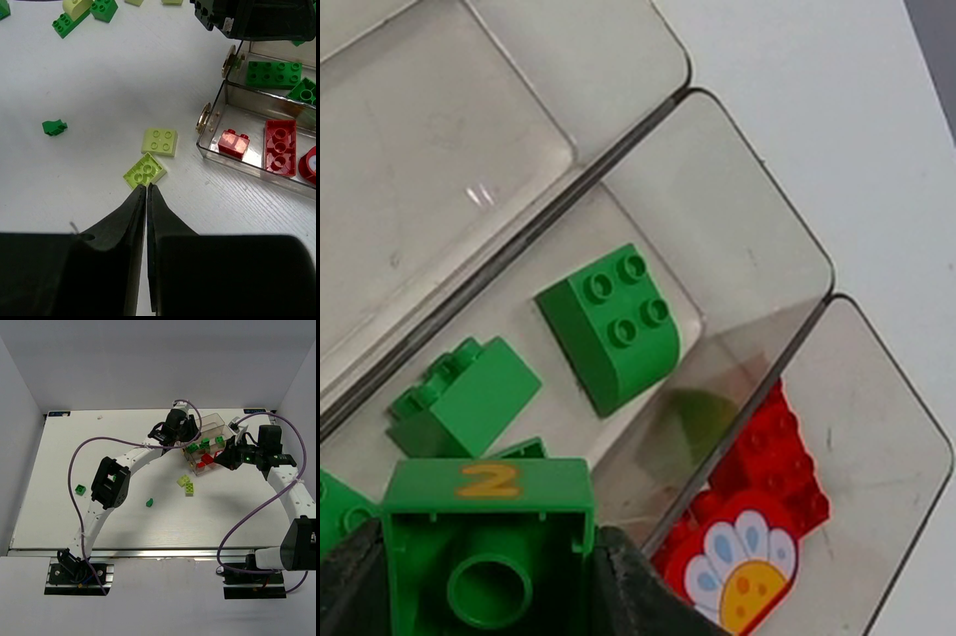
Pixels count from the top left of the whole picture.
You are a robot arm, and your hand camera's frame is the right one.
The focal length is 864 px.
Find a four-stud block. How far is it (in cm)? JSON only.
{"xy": [608, 325], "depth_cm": 27.5}
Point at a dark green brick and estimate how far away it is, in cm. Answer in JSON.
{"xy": [492, 538], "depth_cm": 13.3}
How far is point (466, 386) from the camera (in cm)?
23.2
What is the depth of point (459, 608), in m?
0.131
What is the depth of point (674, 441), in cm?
26.2
